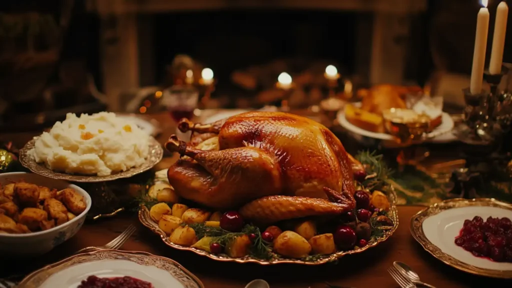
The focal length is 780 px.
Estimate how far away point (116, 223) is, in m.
1.473
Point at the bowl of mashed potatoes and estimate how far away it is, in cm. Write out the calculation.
Pixel: (92, 149)
Endpoints: (20, 152), (161, 147)
Apparent size = √((161 - 20)² + (152 - 147)²) = 141 px
True size ≈ 26.8 cm
Depth = focal length × true size / apparent size = 780 × 26.8 / 141 = 148.3 cm
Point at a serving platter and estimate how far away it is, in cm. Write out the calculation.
Pixel: (274, 260)
Endpoints: (145, 225), (395, 229)
Apparent size = √((395 - 145)² + (229 - 225)²) = 250 px
True size ≈ 43.8 cm
Depth = focal length × true size / apparent size = 780 × 43.8 / 250 = 136.7 cm
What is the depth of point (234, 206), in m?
1.418
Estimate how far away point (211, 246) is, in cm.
132.5
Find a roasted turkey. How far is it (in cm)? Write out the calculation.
Pixel: (263, 167)
Endpoints: (167, 148), (351, 176)
Apparent size = √((351 - 167)² + (176 - 148)²) = 186 px
True size ≈ 33.8 cm
Depth = focal length × true size / apparent size = 780 × 33.8 / 186 = 141.7 cm
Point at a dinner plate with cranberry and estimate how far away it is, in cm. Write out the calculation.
Pixel: (112, 271)
Endpoints: (20, 282), (198, 279)
Apparent size = √((198 - 20)² + (282 - 279)²) = 178 px
True size ≈ 29.0 cm
Depth = focal length × true size / apparent size = 780 × 29.0 / 178 = 127.1 cm
